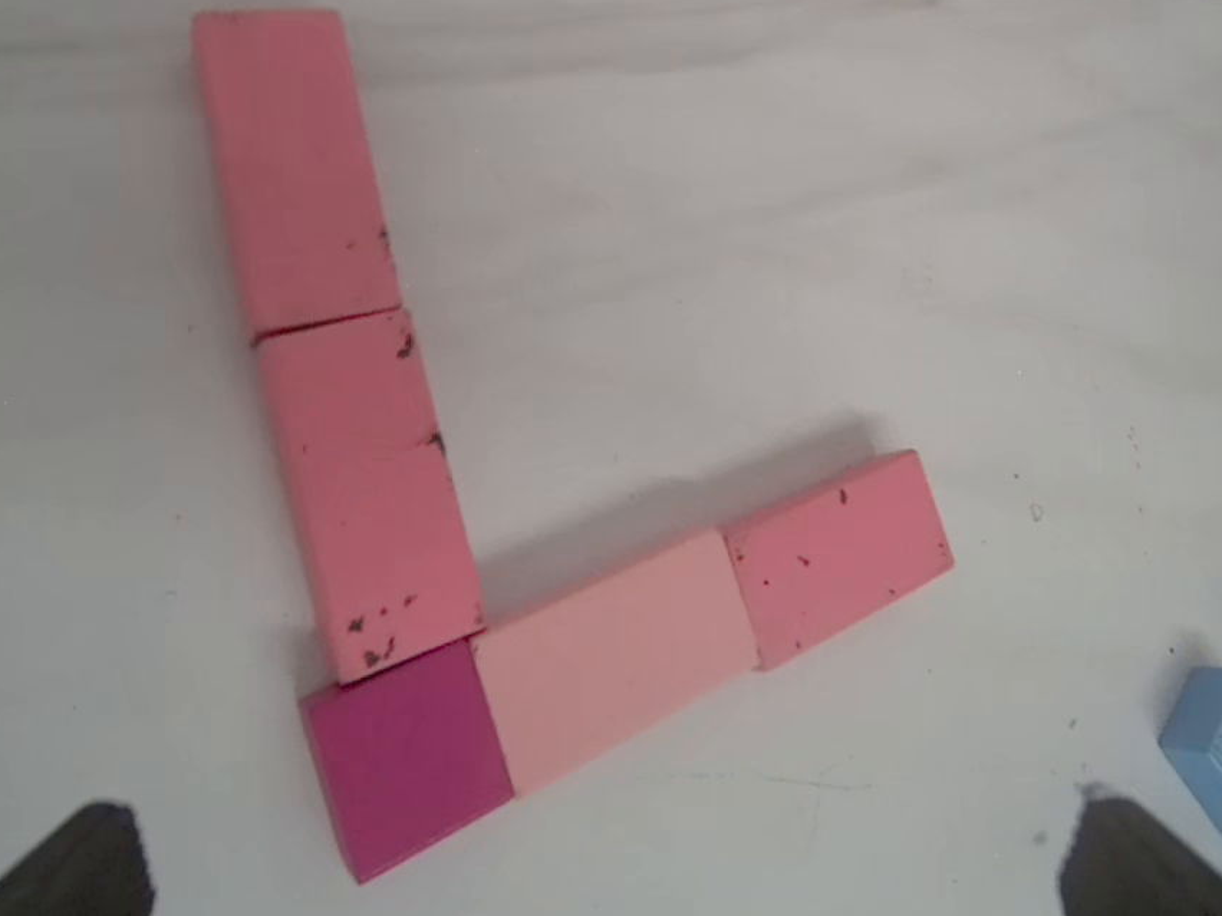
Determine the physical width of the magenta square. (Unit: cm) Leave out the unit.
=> 3.2
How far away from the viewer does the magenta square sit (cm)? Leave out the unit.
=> 17.2
